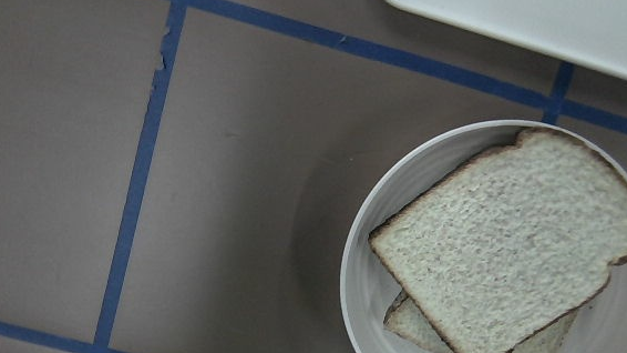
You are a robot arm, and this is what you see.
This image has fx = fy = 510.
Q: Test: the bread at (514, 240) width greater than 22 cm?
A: No
